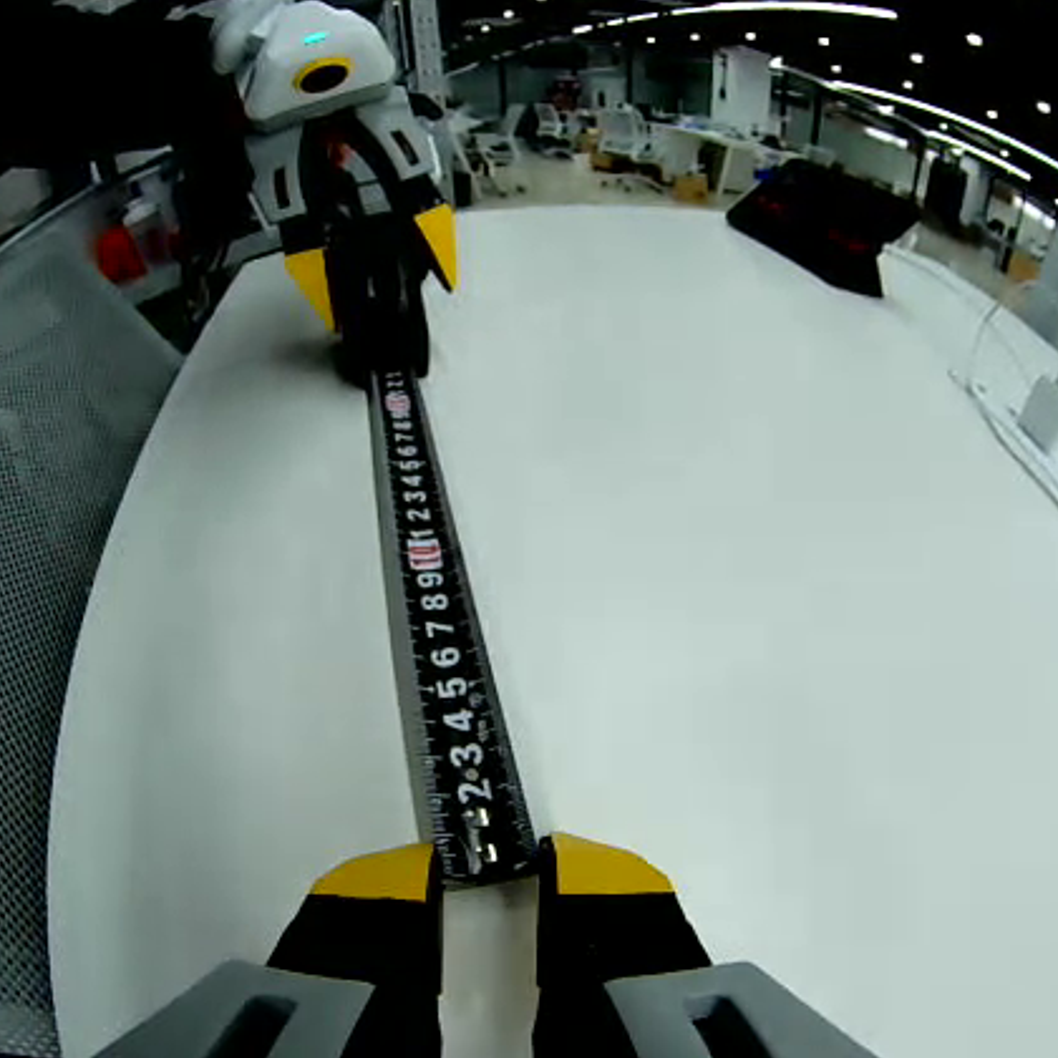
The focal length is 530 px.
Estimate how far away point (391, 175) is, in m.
0.228
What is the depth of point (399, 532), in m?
0.183
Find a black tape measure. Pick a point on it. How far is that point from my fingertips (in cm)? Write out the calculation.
Where the fingertips would meet: at (507, 821), depth ≈ 12.5 cm
Black tape measure: at (482, 837), depth ≈ 11.6 cm
Ahead = object depth − fingertip depth = 11.6 − 12.5 = -0.9 cm
Right of the fingertips ≈ -0.6 cm
Down from the fingertips ≈ 0.0 cm
Distance = √(ahead² + right² + down²) = √((-0.9)² + (-0.6)² + 0.0²) = 1.1 cm
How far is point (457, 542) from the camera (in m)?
0.183
